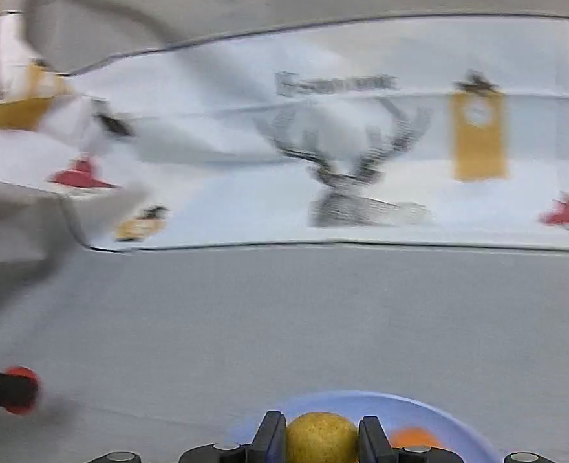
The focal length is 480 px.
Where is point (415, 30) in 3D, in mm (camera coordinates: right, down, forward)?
(139, -229, 493)

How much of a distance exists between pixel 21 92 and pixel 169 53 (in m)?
0.188

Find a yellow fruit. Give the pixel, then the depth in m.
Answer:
(322,445), 0.119 m

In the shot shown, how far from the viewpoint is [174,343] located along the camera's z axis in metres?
0.403

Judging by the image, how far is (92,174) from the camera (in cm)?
53.4

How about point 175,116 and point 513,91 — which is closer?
point 513,91

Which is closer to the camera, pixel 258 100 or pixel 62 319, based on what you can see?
pixel 62 319

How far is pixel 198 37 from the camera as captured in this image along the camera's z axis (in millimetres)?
547

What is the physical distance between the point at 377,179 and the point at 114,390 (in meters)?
0.364

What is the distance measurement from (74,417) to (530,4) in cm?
60.2

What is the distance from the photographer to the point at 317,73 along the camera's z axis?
1.758 ft

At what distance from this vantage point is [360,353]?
360 mm

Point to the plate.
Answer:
(458, 429)

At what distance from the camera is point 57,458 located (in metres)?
0.317

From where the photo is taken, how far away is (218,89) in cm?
56.4

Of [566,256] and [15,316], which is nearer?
[566,256]

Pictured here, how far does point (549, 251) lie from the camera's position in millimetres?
414

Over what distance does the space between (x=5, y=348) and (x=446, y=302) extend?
0.428 metres

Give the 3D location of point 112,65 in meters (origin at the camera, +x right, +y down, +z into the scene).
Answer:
(-0.221, -0.219, 0.571)
